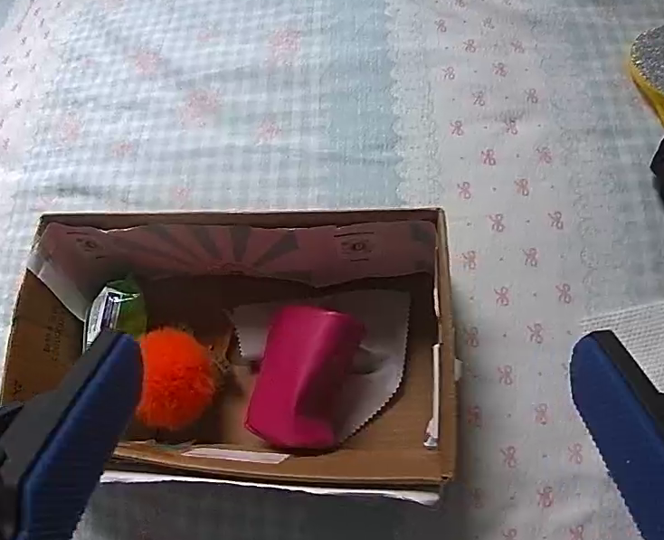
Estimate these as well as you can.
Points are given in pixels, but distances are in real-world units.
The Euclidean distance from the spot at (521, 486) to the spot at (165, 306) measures 12.2 inches.
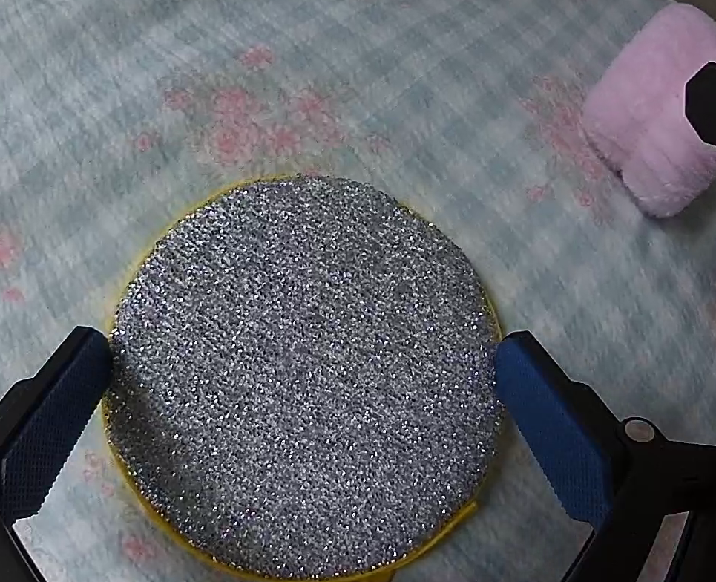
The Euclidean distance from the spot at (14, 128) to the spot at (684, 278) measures 8.9 inches.
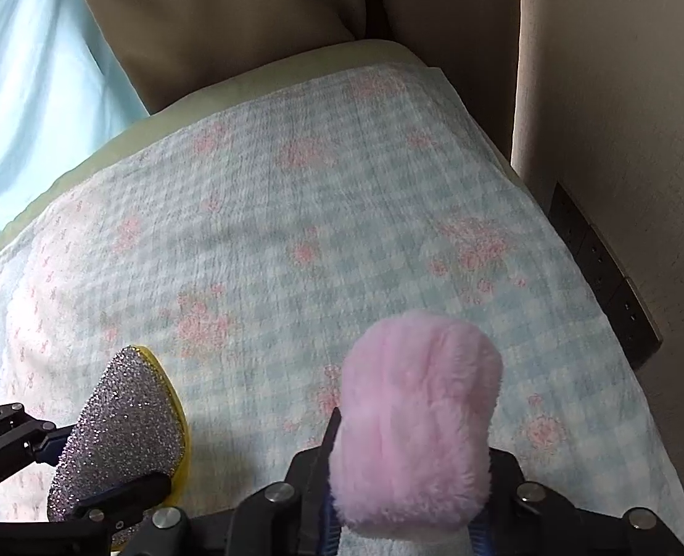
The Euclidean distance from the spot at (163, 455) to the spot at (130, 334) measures 5.0 inches.
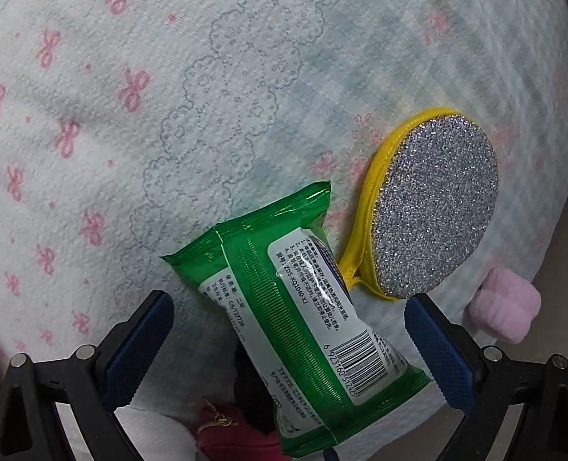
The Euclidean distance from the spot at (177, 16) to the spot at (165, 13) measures 0.2 inches.
